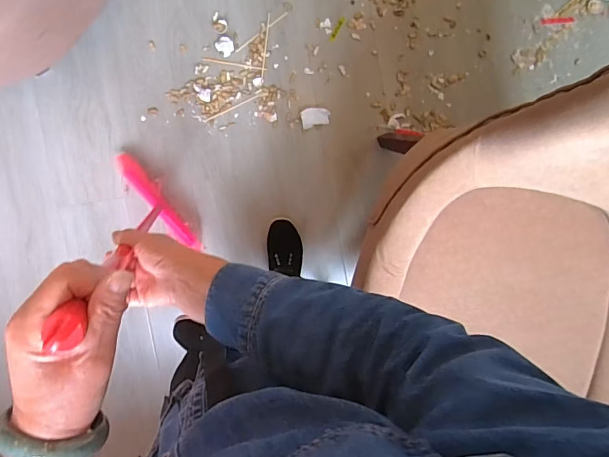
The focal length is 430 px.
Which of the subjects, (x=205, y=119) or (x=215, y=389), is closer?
(x=215, y=389)

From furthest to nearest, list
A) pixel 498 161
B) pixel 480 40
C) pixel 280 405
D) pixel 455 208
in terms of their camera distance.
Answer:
pixel 480 40
pixel 455 208
pixel 498 161
pixel 280 405

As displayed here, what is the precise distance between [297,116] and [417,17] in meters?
0.379

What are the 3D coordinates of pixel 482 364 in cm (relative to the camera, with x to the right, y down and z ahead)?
(11.2, 8.5, 30.2)

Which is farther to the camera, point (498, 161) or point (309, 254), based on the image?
point (309, 254)

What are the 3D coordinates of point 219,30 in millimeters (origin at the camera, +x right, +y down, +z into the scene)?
(-223, -515, 1051)

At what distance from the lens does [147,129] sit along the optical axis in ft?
3.724

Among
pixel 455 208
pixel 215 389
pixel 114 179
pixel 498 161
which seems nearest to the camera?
pixel 215 389

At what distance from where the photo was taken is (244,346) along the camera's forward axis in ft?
1.345

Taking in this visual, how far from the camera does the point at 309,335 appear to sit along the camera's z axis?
378 mm

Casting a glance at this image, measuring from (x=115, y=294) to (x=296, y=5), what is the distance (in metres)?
0.991

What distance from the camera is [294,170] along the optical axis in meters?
1.170

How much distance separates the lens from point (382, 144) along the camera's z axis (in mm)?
1138

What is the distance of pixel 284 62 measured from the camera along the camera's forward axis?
1.086 metres

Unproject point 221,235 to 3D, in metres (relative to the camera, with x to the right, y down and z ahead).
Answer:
(-0.235, 0.015, 1.188)

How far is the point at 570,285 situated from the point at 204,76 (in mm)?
929

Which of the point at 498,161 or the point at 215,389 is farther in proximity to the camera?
the point at 498,161

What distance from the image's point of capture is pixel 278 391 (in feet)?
1.043

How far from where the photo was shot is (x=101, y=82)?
1.075m

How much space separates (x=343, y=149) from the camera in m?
1.157

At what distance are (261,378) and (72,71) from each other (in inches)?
39.71

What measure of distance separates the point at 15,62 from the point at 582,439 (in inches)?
36.12

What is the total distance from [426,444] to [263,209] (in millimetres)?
952
